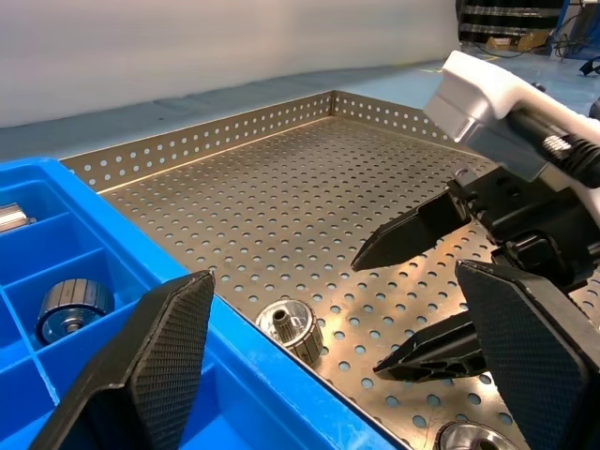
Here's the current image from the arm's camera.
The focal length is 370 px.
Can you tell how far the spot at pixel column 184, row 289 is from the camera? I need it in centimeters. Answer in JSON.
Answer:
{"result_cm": 8.5}
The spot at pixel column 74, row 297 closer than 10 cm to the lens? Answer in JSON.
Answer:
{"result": false}
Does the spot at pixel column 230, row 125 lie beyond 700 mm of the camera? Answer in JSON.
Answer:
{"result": false}
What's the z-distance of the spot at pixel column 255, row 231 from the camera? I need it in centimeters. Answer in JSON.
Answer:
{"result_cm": 31.3}
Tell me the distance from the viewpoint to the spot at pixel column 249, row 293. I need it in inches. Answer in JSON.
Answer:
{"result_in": 9.8}
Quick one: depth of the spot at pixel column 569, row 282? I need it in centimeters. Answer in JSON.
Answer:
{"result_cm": 15.9}
